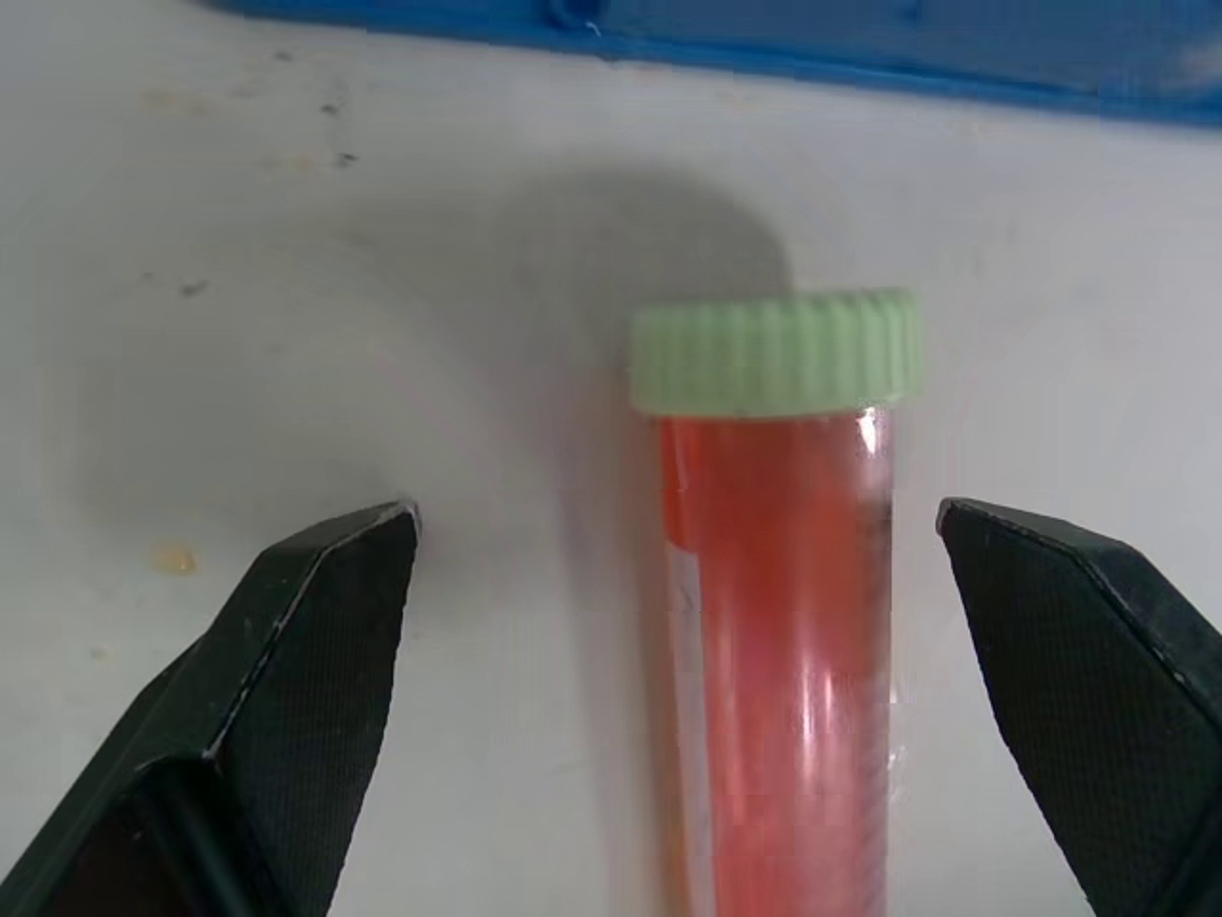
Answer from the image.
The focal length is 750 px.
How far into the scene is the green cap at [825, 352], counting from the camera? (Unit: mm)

~85 millimetres

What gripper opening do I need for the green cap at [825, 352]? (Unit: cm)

~1.4 centimetres

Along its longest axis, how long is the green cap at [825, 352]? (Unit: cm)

~3.6 centimetres

